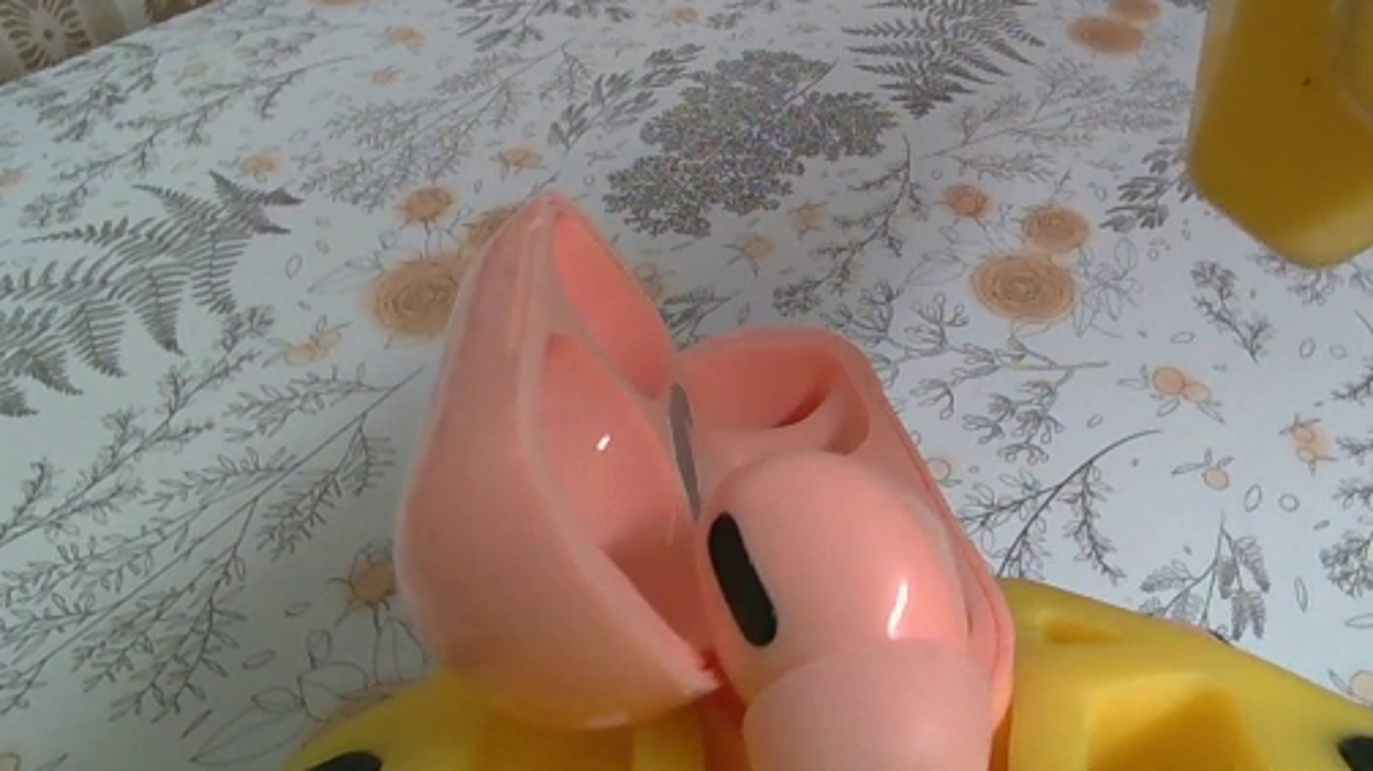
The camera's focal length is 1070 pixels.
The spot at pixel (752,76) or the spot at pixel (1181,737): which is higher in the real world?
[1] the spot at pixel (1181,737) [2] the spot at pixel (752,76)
1
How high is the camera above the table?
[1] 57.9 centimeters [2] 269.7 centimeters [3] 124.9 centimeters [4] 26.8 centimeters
4
